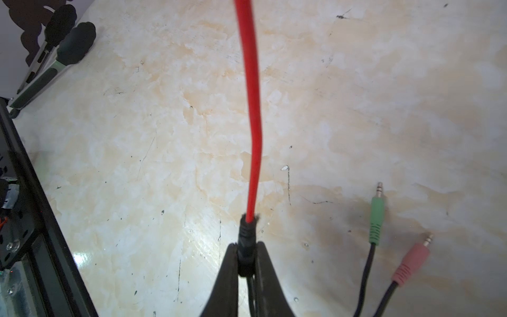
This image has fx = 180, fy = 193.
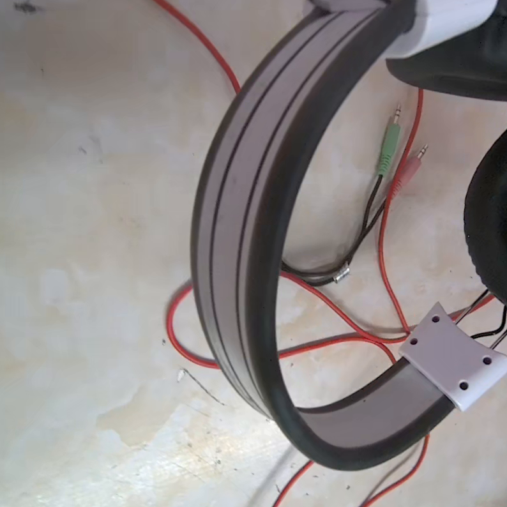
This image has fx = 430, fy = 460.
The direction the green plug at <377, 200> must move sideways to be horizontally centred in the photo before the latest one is left.
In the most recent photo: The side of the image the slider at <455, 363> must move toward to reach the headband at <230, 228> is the left.
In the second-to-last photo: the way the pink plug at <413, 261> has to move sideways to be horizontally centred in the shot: left.
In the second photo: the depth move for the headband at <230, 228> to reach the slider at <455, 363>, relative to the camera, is farther
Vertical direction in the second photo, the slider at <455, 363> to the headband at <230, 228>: up.
